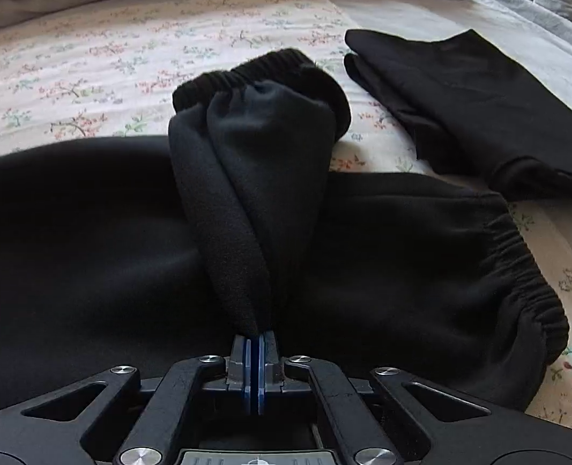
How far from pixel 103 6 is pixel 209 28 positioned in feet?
0.963

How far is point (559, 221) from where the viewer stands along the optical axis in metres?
0.252

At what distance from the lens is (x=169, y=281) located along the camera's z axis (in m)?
0.161

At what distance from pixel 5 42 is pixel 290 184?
2.143 feet

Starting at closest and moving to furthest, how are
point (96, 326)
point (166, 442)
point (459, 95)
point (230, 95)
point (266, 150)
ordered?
point (166, 442) → point (96, 326) → point (266, 150) → point (230, 95) → point (459, 95)

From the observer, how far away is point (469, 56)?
43.1 centimetres

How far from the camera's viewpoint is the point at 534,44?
60.6 cm

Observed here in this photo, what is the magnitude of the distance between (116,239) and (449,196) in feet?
0.554

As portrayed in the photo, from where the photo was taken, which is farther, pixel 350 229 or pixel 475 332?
pixel 350 229

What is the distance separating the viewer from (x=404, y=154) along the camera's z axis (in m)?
0.294

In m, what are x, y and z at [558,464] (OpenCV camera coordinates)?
(0.047, 0.038, 0.047)

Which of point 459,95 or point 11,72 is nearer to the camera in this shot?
point 459,95

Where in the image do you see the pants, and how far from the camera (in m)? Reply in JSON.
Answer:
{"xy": [17, 240], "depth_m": 0.176}

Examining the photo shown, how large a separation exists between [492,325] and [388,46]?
0.336 meters

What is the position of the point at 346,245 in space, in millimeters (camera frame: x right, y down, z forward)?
(26, 6, 174)

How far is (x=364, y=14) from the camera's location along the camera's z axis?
0.562 m

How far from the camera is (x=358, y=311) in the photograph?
0.152m

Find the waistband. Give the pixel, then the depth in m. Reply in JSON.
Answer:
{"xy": [521, 277], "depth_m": 0.156}

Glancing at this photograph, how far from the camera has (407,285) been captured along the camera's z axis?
165 millimetres
